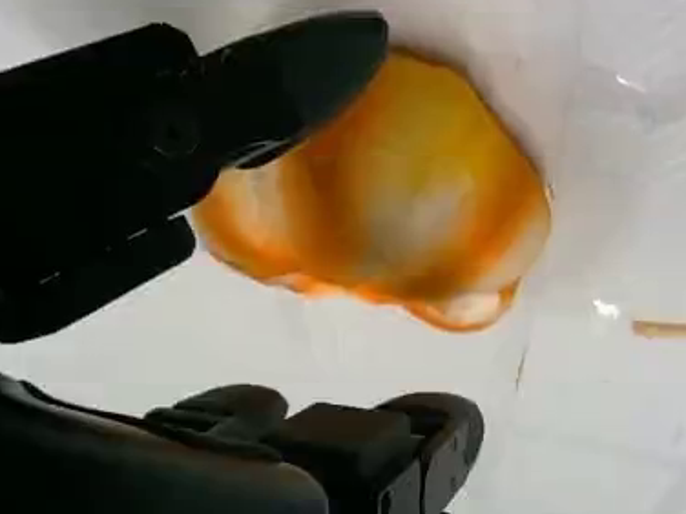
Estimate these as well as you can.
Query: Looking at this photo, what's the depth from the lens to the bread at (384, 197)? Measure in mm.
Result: 171 mm
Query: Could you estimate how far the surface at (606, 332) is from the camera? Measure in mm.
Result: 234 mm
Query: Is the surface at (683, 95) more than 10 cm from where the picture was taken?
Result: yes
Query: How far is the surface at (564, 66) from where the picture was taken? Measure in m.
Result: 0.170 m
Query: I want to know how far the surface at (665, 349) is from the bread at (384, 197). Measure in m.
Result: 0.123 m
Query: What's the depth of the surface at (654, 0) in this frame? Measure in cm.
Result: 15.4 cm
